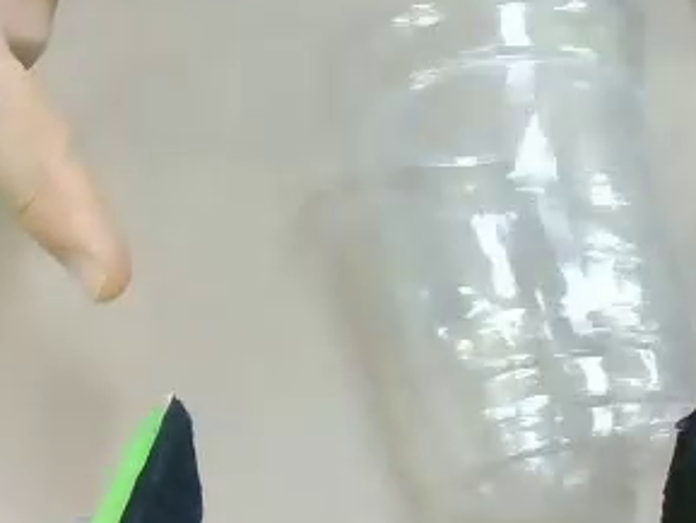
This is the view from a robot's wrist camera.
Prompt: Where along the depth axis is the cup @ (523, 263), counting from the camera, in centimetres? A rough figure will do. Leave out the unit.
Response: 24

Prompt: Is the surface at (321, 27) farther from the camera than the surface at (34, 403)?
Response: yes

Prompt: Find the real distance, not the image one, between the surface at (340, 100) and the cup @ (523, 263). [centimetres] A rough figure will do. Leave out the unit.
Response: 9

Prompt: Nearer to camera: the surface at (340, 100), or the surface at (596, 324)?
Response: surface at (596, 324)

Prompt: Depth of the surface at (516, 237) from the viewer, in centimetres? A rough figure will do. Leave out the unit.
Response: 24

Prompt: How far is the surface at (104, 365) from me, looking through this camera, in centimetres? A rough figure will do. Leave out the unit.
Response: 22

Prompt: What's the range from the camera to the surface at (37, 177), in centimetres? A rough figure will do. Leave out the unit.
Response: 17

